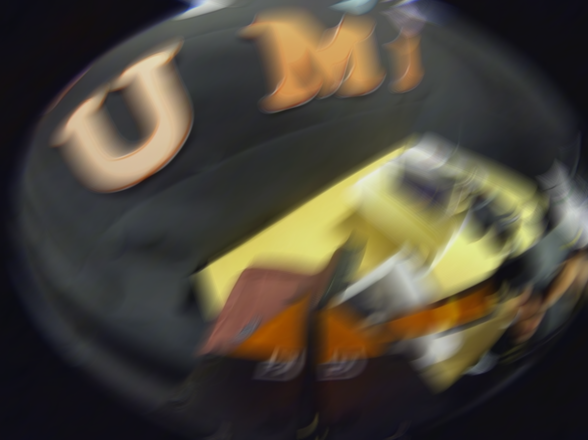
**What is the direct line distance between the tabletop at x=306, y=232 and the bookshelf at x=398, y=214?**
28.2 cm.

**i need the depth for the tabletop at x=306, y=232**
60.3 cm.

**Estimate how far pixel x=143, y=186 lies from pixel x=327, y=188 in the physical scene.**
59.9 cm.

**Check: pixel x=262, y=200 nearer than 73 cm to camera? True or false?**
True.

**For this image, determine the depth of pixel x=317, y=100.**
40.2 cm.

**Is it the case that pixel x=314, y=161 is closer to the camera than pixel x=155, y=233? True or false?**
False.

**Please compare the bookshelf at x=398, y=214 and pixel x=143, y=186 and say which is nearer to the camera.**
Pixel x=143, y=186.

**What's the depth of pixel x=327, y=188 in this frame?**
71.8 cm.

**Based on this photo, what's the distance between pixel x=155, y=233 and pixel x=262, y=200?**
32.2 cm.

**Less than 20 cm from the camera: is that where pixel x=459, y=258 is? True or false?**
False.

